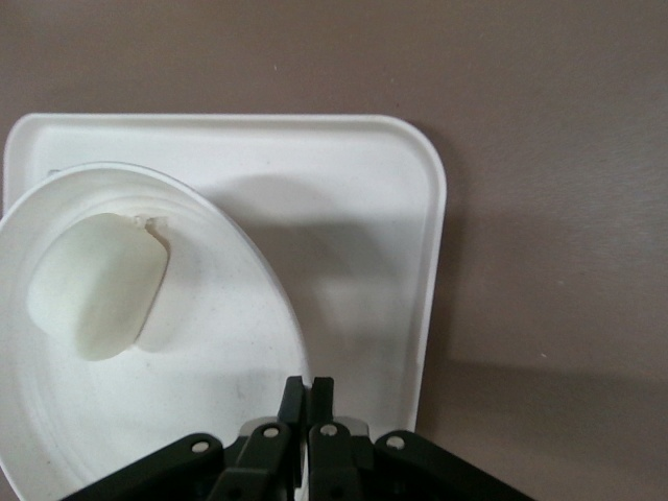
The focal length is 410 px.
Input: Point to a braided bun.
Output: I don't see a braided bun.
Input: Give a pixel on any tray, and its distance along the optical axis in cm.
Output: (x=355, y=209), 19.9 cm
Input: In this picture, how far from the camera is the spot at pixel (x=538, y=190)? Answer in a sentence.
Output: The camera's distance to the spot at pixel (x=538, y=190) comes out to 16.9 cm.
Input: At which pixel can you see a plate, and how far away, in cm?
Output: (x=209, y=397), 18.4 cm
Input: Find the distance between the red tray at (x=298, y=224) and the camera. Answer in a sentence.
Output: I don't see any red tray in this image.
